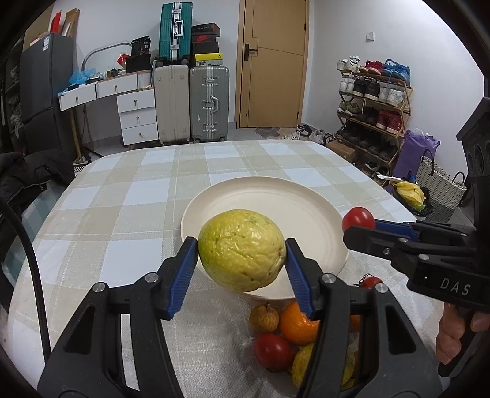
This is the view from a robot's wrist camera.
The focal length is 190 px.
What would you say the width of the big yellow citrus at pixel column 242, row 249 is? Use centimetres. Return JSON.
Answer:
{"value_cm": 5.1}
Tell me the distance from the camera to the big yellow citrus at pixel column 242, row 249. Use centimetres. Return JSON.
Answer:
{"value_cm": 9.5}
Give me the range from the camera to the cream plate at pixel column 306, row 196. Use centimetres. Return JSON.
Answer:
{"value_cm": 31.8}
What's the 3D distance the small brownish fruit at pixel column 264, row 318 to the cream plate at pixel column 306, row 196? Use centimetres. Return JSON.
Answer:
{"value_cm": 22.6}
